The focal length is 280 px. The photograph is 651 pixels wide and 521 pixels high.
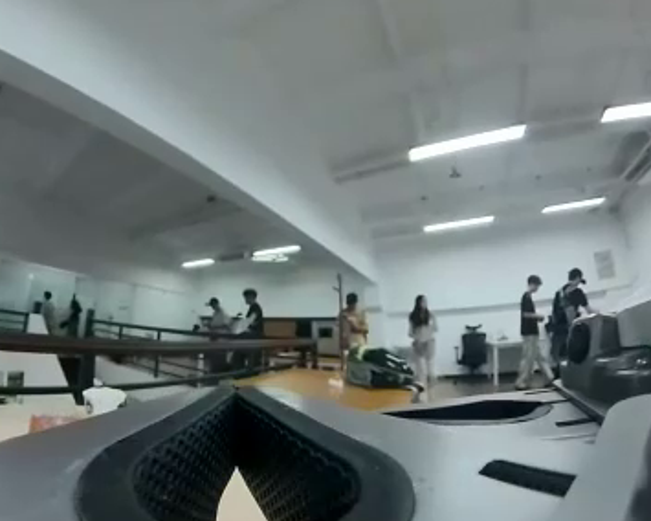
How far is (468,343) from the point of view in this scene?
5.777 meters

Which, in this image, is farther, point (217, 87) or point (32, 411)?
point (217, 87)

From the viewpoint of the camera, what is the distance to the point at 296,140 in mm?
3399

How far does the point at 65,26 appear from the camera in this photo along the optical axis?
737 mm

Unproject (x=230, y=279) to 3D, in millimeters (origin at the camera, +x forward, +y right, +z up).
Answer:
(6308, -2235, -478)

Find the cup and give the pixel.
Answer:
(101, 400)

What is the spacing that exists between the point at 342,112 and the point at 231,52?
1589 millimetres

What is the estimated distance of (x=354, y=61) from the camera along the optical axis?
267.4 cm

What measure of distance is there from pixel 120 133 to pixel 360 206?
4.755 metres

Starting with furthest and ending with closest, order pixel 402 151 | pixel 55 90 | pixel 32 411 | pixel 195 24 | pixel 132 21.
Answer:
1. pixel 402 151
2. pixel 195 24
3. pixel 132 21
4. pixel 55 90
5. pixel 32 411

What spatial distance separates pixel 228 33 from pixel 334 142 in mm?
2136

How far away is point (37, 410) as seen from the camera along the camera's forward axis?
519 mm

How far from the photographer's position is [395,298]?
21.476 feet

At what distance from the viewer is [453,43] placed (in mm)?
2491

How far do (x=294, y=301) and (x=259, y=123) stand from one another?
454.2 centimetres

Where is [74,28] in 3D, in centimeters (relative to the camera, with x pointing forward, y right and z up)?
(79.0, -123.5, 131.1)

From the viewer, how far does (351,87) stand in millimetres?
3012
